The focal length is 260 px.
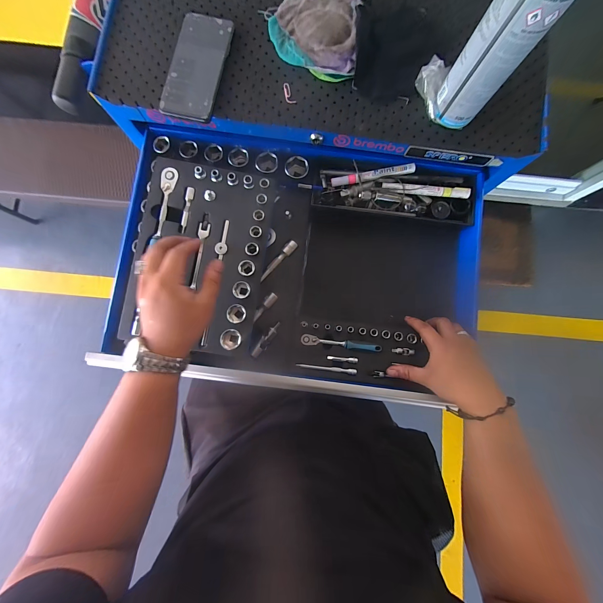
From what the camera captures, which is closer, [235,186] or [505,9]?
[505,9]

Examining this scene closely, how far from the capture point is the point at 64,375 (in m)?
1.33

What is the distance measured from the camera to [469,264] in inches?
17.74

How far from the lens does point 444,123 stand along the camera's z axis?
0.38 metres

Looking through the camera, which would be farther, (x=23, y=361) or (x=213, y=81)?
(x=23, y=361)

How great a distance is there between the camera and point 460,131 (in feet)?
1.28

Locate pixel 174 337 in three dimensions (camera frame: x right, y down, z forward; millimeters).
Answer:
(-147, 42, 301)

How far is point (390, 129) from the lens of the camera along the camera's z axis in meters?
0.39

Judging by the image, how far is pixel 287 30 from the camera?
0.39 meters

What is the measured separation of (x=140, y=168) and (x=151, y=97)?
105 mm

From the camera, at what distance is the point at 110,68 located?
15.09 inches

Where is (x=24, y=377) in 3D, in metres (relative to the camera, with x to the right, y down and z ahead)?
(-1.357, 0.371, 1.277)

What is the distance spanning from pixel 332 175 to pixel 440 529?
1.963 feet

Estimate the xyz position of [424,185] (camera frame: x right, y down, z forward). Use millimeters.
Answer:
(212, -201, 449)

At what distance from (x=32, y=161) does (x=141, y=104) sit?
1.07 meters

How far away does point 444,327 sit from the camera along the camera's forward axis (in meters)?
0.41

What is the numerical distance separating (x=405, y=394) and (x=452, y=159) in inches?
14.96

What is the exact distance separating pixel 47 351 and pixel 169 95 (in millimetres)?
1508

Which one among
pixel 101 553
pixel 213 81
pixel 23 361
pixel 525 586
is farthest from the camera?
pixel 23 361

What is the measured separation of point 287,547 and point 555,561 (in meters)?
0.32

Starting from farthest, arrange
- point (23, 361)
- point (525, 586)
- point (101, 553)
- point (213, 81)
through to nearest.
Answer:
point (23, 361) > point (213, 81) > point (525, 586) > point (101, 553)

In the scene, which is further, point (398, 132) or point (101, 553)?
point (398, 132)

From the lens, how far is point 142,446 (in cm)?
29.5
